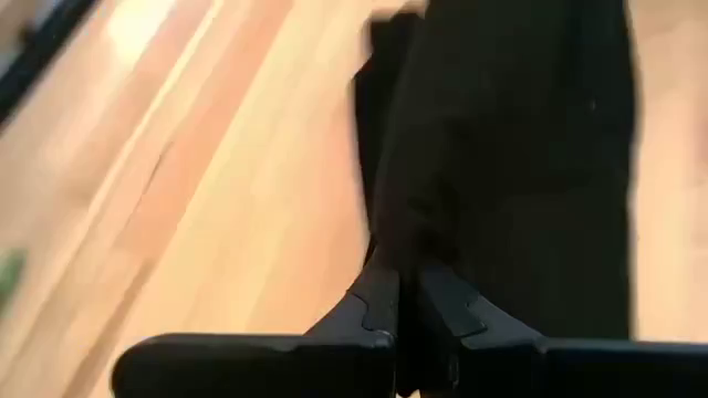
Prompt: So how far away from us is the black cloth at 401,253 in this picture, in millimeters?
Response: approx. 97mm

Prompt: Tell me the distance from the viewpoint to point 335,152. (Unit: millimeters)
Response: approx. 310mm

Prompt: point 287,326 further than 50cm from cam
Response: nope

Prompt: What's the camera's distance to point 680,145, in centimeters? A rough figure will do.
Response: approx. 28cm

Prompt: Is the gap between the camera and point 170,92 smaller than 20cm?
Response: nope

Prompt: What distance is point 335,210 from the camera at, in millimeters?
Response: approx. 291mm

